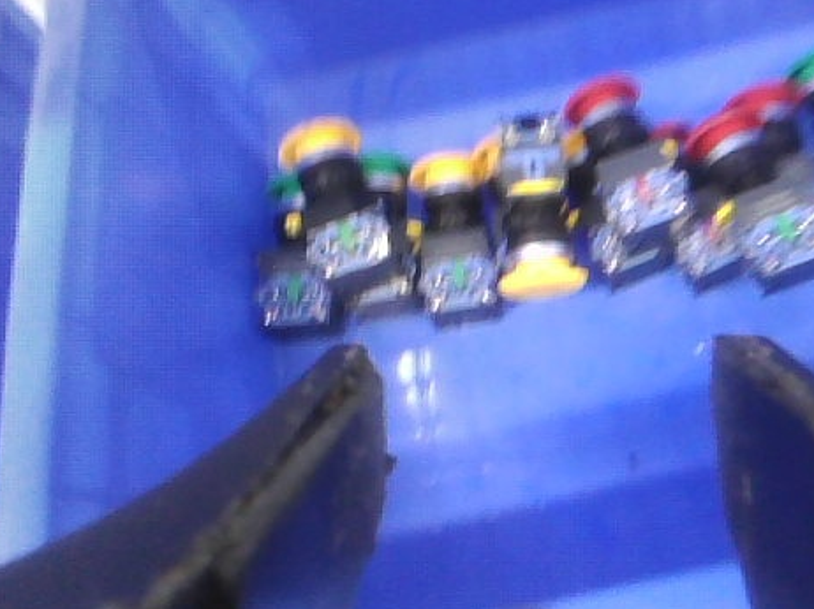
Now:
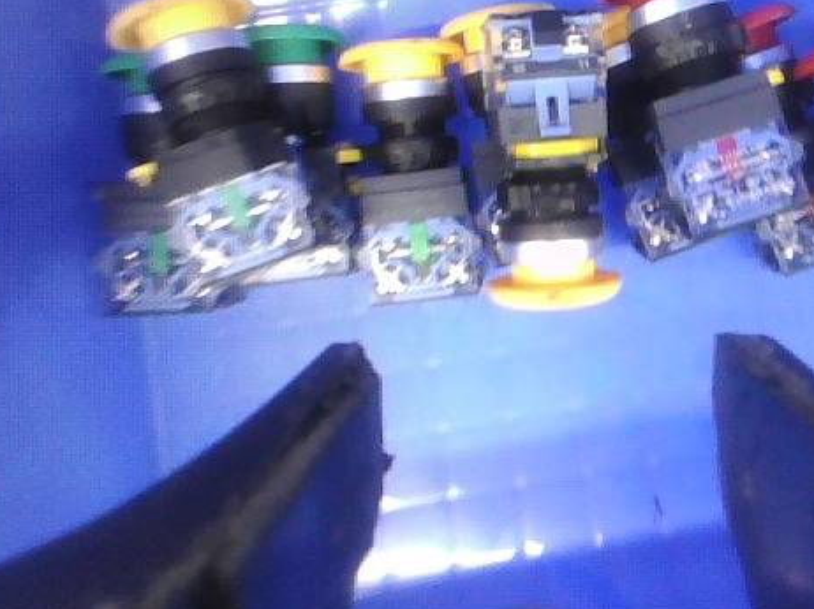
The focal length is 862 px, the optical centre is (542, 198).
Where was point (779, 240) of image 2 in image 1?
[693, 262]
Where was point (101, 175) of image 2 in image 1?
[261, 248]
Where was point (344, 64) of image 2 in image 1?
[412, 179]
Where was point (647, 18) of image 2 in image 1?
[590, 122]
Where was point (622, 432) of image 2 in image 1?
[604, 415]
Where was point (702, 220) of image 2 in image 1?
[630, 231]
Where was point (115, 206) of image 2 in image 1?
[268, 264]
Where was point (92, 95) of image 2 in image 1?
[258, 208]
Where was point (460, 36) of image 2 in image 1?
[485, 155]
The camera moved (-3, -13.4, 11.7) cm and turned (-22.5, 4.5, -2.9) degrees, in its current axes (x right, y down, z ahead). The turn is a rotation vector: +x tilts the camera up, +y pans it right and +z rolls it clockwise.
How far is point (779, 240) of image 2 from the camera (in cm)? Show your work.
Same point in image 1: (693, 262)
Lens distortion: small
Without the rotation = (693, 262) rotated by (22.5, -4.5, 2.9) degrees = (634, -79)
Disparity in y = -79 - 240 = -319 px
Pixels from centre = -79 - 198 = -277 px
Depth = (focal length * move down - pixels from centre * move ahead) / disparity = (862 * (-13.4) - (-277) * 11.7) / (-319) = (-11550.8 - (-3240.9)) / (-319) = -8309.9 / (-319) = 26.0 cm
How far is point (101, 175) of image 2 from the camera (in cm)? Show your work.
Same point in image 1: (261, 248)
Lens distortion: small
Without the rotation = (261, 248) rotated by (22.5, -4.5, 2.9) degrees = (170, -124)
Disparity in y = -124 - 175 = -299 px
Pixels from centre = -124 - 198 = -322 px
Depth = (focal length * move down - pixels from centre * move ahead) / disparity = (862 * (-13.4) - (-322) * 11.7) / (-299) = (-11550.8 - (-3767.4)) / (-299) = -7783.4 / (-299) = 26.0 cm
